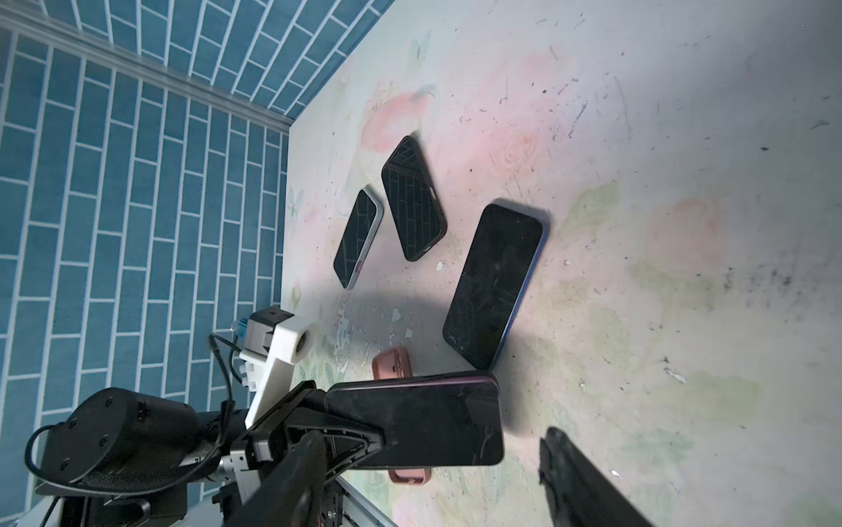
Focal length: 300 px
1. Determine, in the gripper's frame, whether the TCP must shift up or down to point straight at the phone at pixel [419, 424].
Down.
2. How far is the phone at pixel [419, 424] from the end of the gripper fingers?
149 mm.
